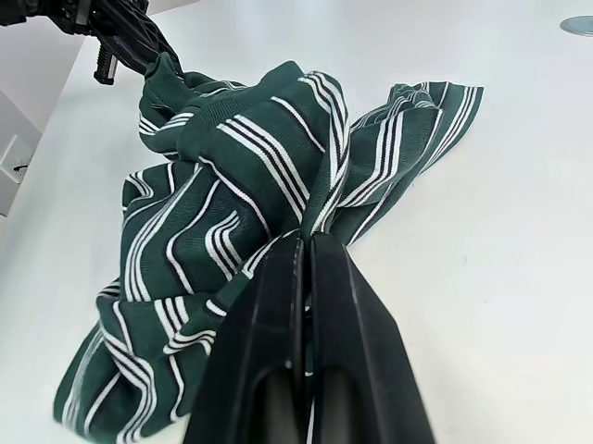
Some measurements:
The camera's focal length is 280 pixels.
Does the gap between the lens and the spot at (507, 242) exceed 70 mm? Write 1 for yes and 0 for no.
1
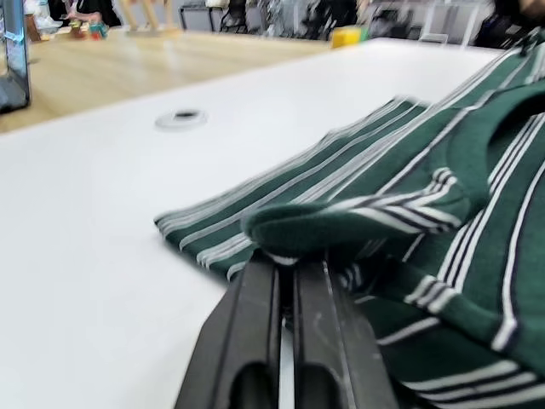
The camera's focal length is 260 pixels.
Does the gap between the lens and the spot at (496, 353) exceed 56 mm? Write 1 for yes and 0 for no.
1
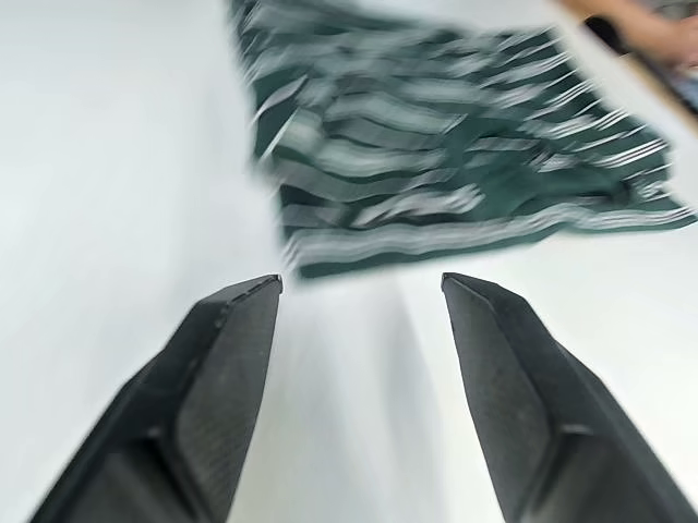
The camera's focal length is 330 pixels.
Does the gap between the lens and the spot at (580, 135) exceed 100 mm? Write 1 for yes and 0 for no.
1
